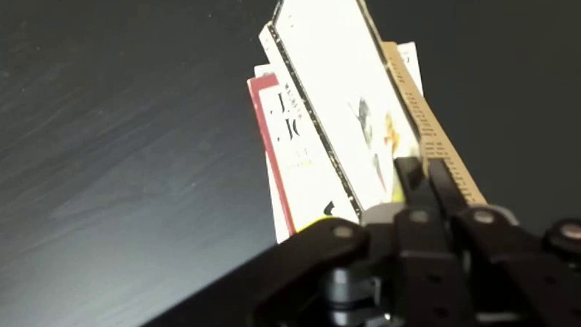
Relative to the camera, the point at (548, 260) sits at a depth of 0.101 metres.
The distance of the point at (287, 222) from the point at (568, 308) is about 0.355 metres.
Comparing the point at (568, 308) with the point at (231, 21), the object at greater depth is the point at (231, 21).
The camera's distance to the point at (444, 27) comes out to 0.452 metres.
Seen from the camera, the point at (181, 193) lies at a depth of 0.452 metres.
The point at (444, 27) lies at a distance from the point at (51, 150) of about 0.347 metres.
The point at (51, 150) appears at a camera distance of 0.461 metres.
